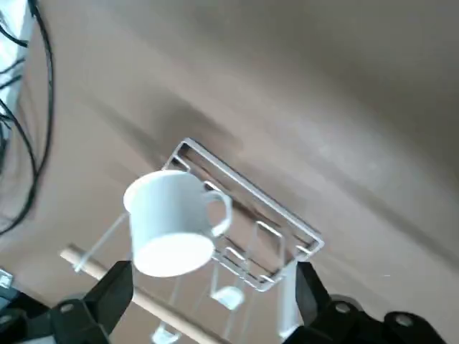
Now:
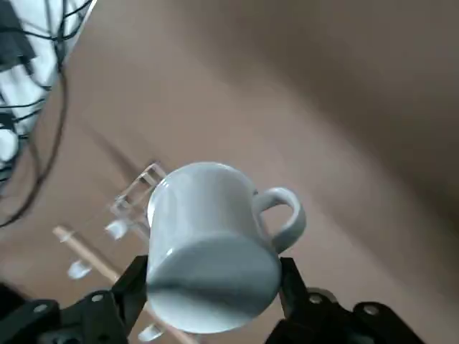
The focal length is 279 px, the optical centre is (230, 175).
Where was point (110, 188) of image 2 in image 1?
[126, 175]
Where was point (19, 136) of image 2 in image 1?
[1, 117]
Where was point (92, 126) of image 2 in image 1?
[93, 92]
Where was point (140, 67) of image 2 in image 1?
out of view
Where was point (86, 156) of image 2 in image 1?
[90, 136]
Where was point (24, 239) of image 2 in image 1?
[31, 246]
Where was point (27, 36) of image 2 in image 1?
out of view
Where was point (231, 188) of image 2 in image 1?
moved
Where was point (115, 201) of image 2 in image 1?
hidden
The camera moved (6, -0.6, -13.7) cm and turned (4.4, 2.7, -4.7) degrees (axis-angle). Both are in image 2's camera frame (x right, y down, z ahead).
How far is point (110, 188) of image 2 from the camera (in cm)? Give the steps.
In image 1: (126, 175)
Lens distortion: small
Corrected for the turn = (126, 175) rotated by (-4.4, -2.7, 4.7) degrees = (110, 187)
Shift in y = 187 - 188 = -1 px, too small to triangulate
Depth by eye: about 52.6 cm
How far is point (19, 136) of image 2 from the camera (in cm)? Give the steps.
In image 1: (1, 117)
Lens distortion: small
Corrected for the turn = (1, 117) rotated by (-4.4, -2.7, 4.7) degrees = (-13, 118)
Shift in x = -13 - 19 = -32 px
Pixels from centre = -13 - 230 = -243 px
Depth = (focal length * move right - pixels from centre * move ahead) / shift = (279 * 6 - (-243) * (-13.7)) / (-32) = (1674 - 3329.1) / (-32) = -1655.1 / (-32) = 51.7 cm
